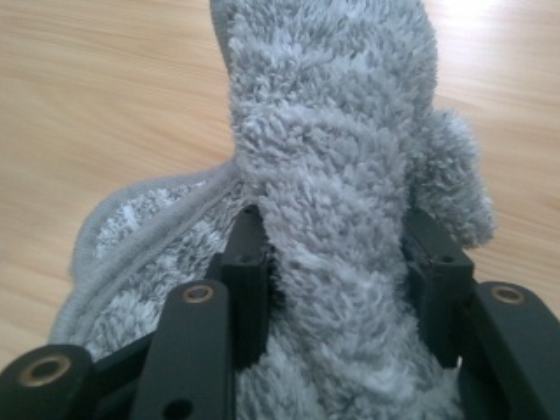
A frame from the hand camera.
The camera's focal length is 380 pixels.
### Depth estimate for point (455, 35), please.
Around 0.232 m

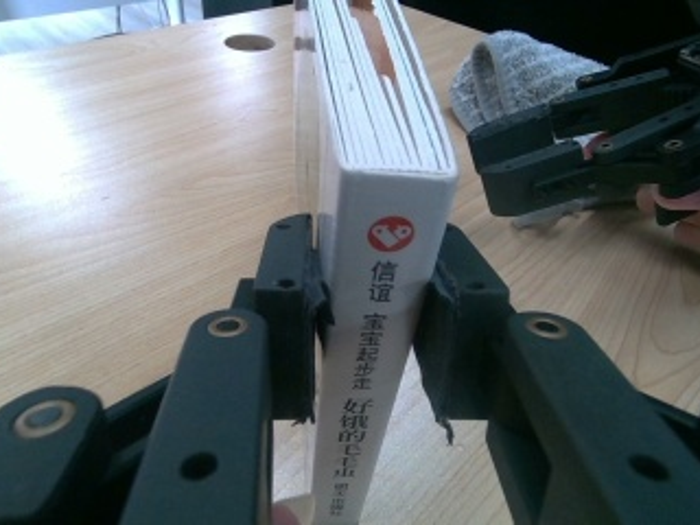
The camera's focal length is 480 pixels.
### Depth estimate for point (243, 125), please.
Around 0.329 m

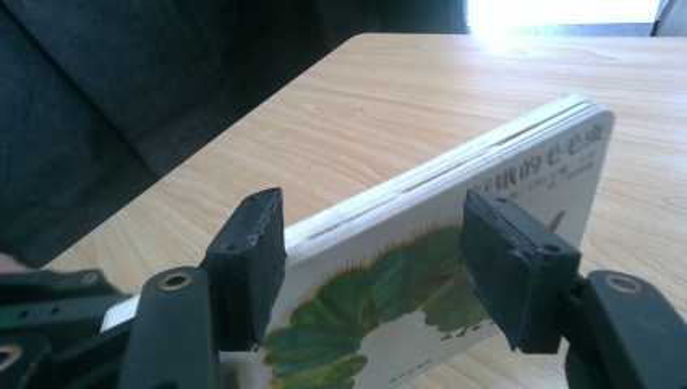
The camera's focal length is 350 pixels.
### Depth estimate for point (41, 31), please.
Around 0.808 m

